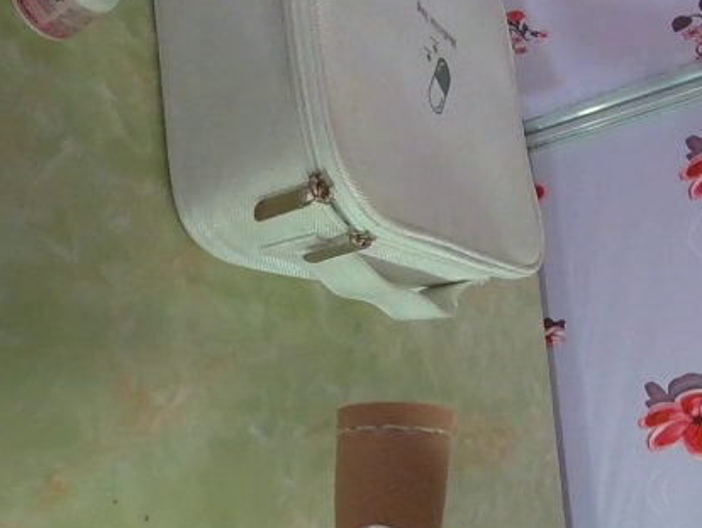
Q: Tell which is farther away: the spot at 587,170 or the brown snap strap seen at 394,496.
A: The spot at 587,170, I'd say.
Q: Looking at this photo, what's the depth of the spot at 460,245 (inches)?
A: That's 13.8 in.
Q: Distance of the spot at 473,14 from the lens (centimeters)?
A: That's 44.6 cm.
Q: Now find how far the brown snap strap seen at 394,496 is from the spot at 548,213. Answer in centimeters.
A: It comes to 79.5 cm.
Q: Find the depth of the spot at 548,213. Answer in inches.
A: 32.2 in.
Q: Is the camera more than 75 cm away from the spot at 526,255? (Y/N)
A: N.
